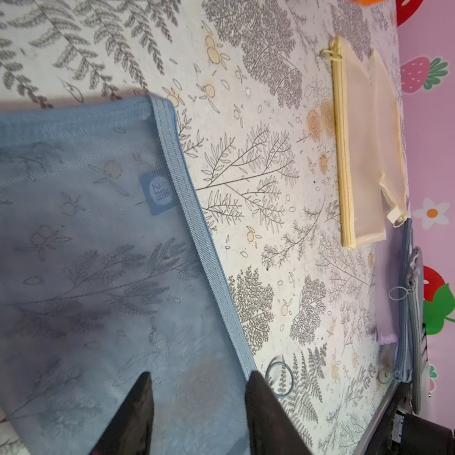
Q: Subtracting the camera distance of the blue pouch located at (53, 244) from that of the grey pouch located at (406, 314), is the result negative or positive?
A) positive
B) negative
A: A
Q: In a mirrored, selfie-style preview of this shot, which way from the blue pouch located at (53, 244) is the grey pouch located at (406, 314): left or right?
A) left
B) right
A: A
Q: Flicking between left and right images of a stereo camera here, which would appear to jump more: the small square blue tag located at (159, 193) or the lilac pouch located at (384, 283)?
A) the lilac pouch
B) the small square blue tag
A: B
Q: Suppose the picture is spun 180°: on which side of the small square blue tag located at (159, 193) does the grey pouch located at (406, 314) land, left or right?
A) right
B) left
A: B
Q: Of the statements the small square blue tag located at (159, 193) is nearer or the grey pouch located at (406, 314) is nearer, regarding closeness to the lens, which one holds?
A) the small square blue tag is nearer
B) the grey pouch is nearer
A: A
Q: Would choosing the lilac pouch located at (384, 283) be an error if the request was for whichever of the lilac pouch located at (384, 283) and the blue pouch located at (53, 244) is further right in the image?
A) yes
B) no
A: B
